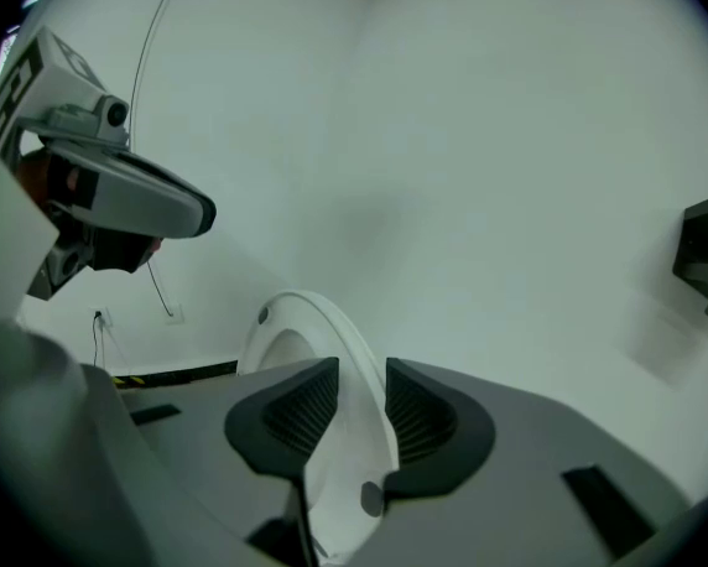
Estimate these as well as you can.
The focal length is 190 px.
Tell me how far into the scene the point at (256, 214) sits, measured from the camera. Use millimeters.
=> 673 mm
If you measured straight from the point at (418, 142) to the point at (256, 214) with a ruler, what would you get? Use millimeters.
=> 629 mm
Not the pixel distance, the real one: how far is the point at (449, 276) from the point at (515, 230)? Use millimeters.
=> 149 mm
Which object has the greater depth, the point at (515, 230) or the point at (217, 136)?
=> The point at (217, 136)
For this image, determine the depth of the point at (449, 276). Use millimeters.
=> 345 mm
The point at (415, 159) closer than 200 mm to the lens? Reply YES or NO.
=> NO
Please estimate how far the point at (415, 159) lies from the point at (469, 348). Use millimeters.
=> 431 mm
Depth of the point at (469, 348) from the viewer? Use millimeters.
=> 325 mm
